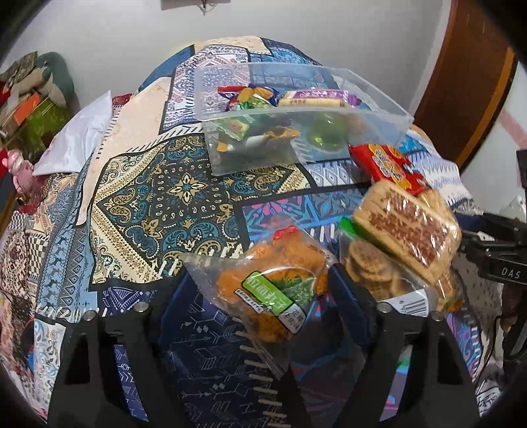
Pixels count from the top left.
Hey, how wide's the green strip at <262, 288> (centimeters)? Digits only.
1.1
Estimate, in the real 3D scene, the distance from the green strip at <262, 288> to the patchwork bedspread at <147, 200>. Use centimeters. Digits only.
14.9
